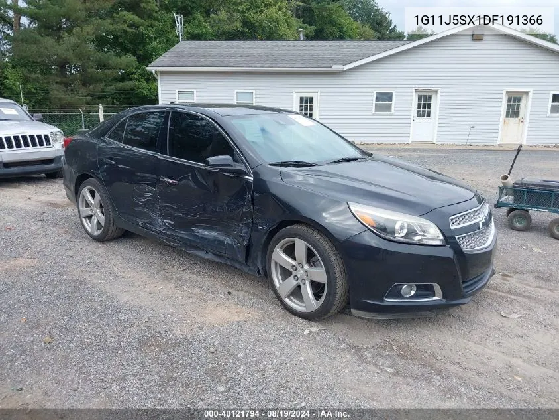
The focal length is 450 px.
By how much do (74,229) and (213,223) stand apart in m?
2.87

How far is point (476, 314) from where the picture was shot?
3608mm

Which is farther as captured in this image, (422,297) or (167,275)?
(167,275)

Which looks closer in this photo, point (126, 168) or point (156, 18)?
point (126, 168)

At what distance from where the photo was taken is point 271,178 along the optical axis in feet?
11.7

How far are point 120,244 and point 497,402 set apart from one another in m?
4.15

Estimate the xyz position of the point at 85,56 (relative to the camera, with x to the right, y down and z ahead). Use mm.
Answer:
(-10350, -8182, 23961)

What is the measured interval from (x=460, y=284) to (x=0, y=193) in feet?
26.6

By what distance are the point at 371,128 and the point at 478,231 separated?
1633 centimetres

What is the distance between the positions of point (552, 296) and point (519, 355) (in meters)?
1.20

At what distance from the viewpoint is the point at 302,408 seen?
2510 millimetres

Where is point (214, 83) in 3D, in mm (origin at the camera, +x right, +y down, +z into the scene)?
(-2711, -5312, 18893)

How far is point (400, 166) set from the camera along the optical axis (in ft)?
13.6

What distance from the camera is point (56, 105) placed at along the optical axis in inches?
940

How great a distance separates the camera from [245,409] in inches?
98.5

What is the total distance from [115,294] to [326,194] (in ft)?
6.79

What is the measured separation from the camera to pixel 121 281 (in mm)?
4212

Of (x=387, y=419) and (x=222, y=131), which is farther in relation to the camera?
(x=222, y=131)

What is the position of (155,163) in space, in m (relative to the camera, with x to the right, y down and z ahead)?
(-1.21, -0.45, 4.39)

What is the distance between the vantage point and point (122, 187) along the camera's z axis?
476 cm

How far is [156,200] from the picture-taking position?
4.40m

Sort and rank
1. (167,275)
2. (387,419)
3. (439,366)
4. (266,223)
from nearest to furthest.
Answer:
1. (387,419)
2. (439,366)
3. (266,223)
4. (167,275)

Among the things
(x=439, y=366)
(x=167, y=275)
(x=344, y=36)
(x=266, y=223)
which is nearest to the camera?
(x=439, y=366)
